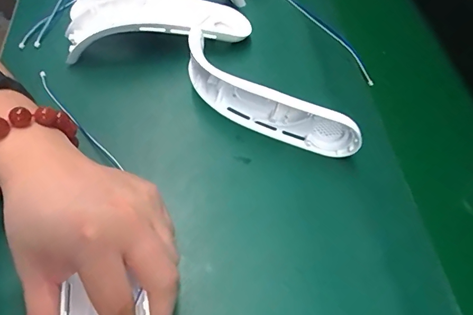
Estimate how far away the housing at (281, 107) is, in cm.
37.7
